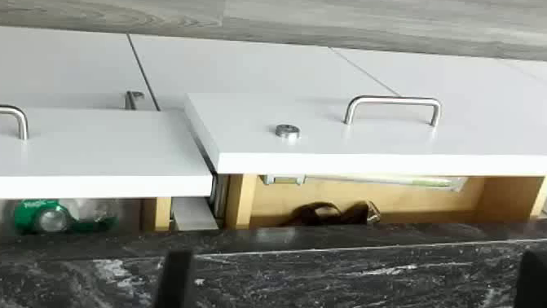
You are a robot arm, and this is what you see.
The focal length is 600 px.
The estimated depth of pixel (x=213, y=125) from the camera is 56.6 cm.
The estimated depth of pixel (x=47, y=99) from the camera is 77.5 cm.
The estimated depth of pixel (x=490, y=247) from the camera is 58.6 cm.
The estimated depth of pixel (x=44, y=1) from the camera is 120.2 cm.
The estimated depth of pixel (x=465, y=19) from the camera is 155.6 cm.
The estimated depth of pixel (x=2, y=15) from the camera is 118.5 cm.
